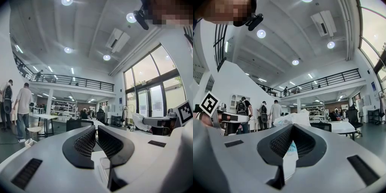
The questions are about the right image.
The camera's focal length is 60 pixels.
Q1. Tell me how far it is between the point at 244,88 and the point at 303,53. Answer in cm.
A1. 534.7

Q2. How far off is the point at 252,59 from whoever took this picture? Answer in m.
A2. 4.564

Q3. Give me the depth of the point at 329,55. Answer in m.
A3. 3.551

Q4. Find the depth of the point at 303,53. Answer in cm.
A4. 438.9

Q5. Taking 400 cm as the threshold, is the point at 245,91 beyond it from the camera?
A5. no

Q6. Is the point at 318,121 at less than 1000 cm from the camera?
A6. yes

